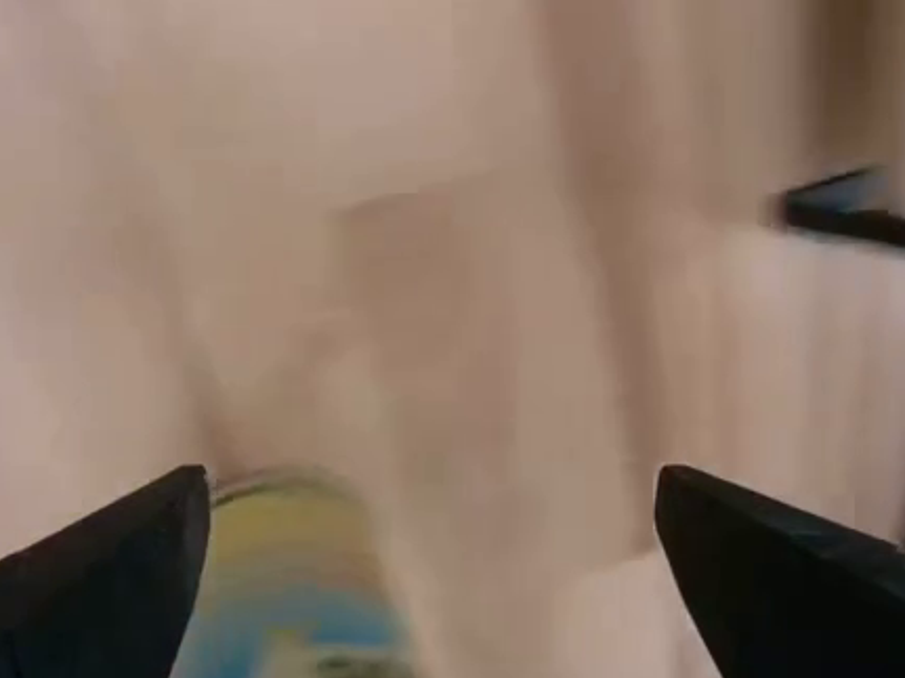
Should the hand be moved left or right to match up with the can located at [284, 601]? Answer: left
How far must you still advance to be level with the can located at [284, 601]? In inches, please. Number only. Answer: 1
